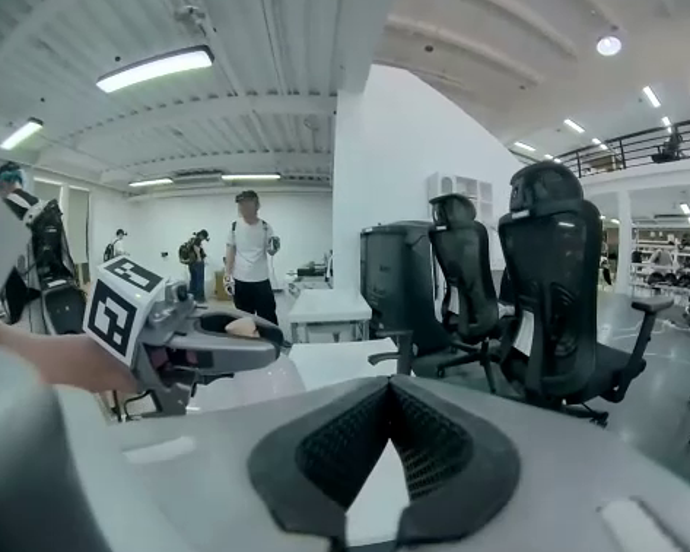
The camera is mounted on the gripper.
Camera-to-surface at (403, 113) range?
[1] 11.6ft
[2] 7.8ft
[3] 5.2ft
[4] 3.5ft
[2]
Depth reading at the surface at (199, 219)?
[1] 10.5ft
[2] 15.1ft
[2]
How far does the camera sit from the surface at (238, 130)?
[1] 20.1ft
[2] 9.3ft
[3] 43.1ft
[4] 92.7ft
[2]
